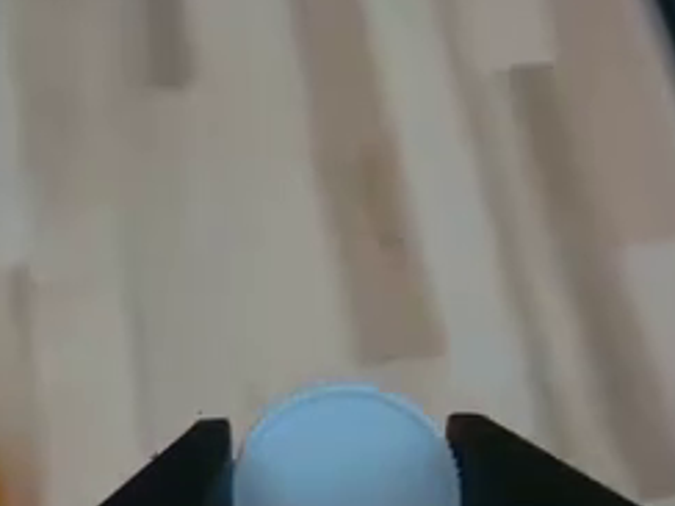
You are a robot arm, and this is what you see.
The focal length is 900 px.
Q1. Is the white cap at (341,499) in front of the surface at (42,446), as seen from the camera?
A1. Yes

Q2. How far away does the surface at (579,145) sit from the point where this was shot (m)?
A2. 0.444

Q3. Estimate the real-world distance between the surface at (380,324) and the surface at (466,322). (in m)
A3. 0.038

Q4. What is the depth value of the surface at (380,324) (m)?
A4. 0.399

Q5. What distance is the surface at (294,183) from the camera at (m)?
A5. 0.424

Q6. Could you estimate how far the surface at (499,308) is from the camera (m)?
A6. 0.406

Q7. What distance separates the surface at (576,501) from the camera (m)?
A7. 0.080

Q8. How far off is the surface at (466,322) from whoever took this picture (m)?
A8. 0.403

